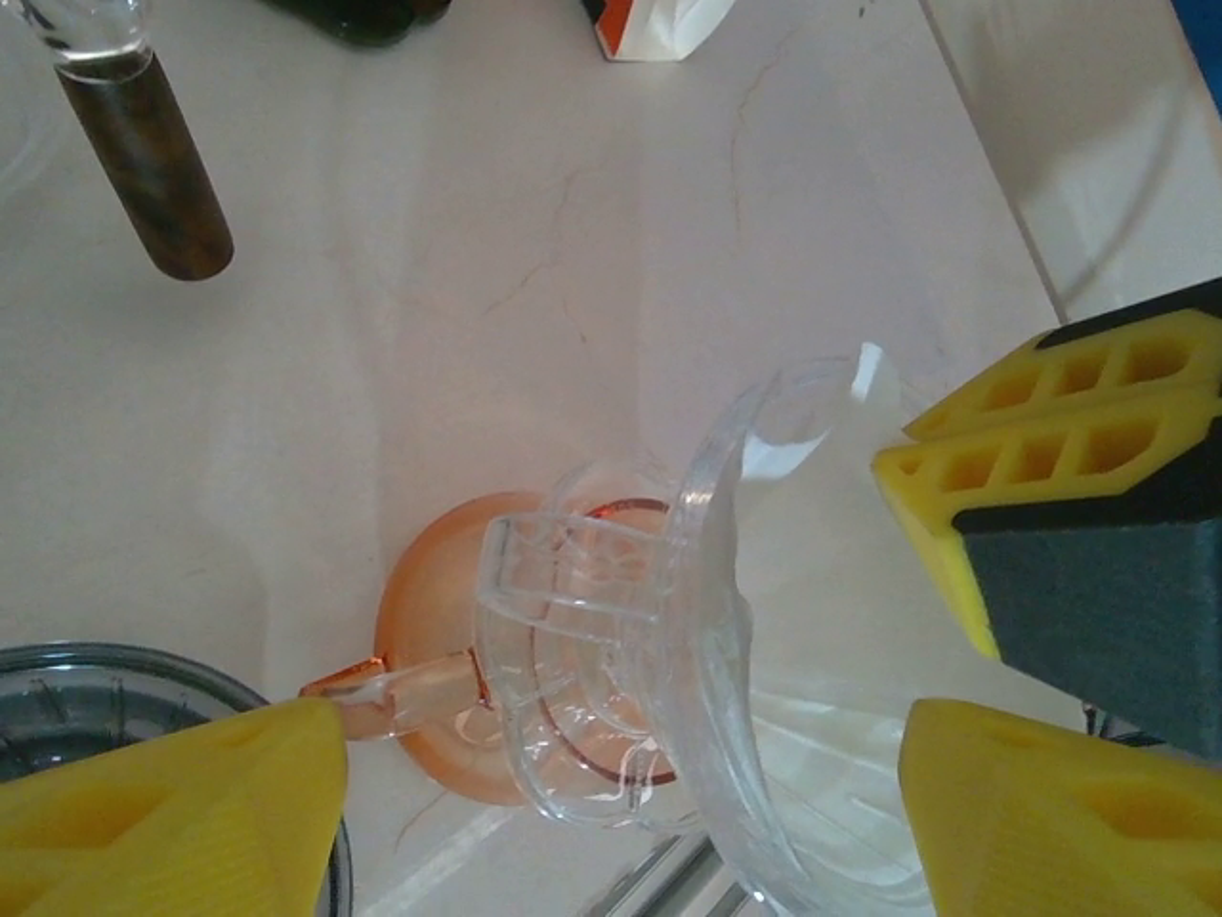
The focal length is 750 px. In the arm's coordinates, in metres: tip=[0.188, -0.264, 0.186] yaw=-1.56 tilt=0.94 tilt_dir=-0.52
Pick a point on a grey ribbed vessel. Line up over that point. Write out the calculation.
Grey ribbed vessel: at (96, 698)
Going straight down, the gripper lands at: (366, 725)
Error right in the image ≈ -0.055 m
Error up in the image ≈ 0.007 m
Image right, in the arm's axes = (cos(yaw), sin(yaw)) = (cos(-1.56), sin(-1.56)) = (0.011, -1.000)
Image up, in the arm's axes = (-sin(yaw), cos(yaw)) = (1.000, 0.011)
Move = error right × image right + error up × image up = -0.055 × (0.011, -1.000) + 0.007 × (1.000, 0.011) = (0.006, 0.055) m
Target = tip + move = (0.188, -0.264) + (0.006, 0.055) = (0.194, -0.209) m
Length of the move = √(0.006² + 0.055²) = 0.055 m
Lined up to begin with (within 0.02 m)? 0.055 ≥ 0.02, so no
